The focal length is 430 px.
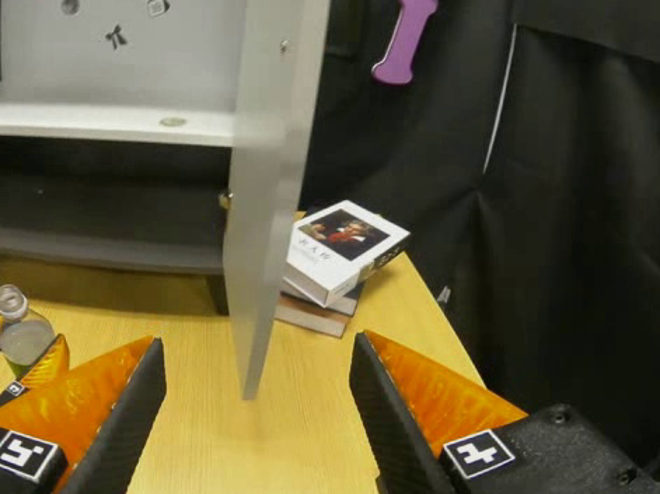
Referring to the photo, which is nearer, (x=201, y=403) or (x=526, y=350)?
(x=201, y=403)

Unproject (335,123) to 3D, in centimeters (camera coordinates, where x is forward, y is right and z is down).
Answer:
(103.3, 2.1, -34.8)

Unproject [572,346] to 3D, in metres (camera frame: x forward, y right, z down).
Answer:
(0.943, 0.666, 0.319)

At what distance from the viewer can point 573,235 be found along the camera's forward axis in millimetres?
946

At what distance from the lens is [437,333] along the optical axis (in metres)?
0.717

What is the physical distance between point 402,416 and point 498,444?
0.031m

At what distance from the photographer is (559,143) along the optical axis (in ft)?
3.082

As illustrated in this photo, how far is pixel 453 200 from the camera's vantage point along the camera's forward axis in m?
1.255

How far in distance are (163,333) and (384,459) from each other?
0.554 metres

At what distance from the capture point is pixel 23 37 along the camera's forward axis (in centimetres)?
48.2

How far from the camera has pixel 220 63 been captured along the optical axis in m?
0.601

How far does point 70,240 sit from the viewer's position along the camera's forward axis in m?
0.506

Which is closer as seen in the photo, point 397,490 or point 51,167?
point 397,490

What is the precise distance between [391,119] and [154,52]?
66.1cm

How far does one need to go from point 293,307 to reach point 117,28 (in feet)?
1.911

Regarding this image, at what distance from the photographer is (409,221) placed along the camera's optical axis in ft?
4.221

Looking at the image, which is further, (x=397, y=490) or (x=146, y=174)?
(x=146, y=174)

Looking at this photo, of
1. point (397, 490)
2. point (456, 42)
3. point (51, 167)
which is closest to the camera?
point (397, 490)

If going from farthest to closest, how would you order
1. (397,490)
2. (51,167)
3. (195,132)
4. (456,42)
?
(456,42) > (51,167) > (195,132) > (397,490)

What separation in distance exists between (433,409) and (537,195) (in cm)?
110.1

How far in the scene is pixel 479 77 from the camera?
101.4 centimetres

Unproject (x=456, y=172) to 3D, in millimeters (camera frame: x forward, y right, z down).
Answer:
(1196, 380, -234)

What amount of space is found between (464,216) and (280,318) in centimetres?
84.4
